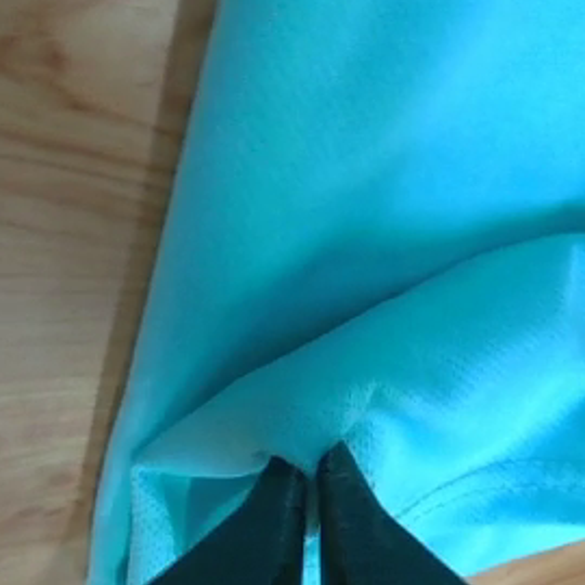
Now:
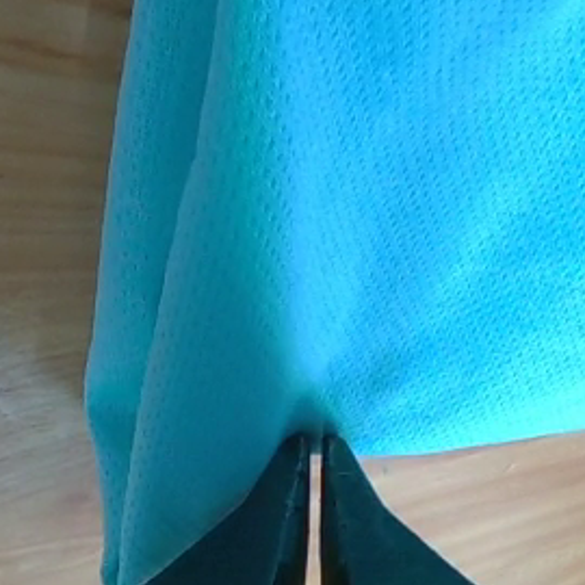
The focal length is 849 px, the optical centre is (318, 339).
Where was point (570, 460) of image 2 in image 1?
hidden
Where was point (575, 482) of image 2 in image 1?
hidden
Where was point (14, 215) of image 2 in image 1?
out of view
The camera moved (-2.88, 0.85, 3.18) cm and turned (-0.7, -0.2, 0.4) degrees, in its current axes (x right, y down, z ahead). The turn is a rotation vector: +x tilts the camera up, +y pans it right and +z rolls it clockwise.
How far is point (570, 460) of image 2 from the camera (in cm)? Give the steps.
Match in image 1: hidden, so can't triangulate
Depth ≈ 22.7 cm
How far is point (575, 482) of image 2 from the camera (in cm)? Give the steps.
Match in image 1: hidden, so can't triangulate
Depth ≈ 24.1 cm
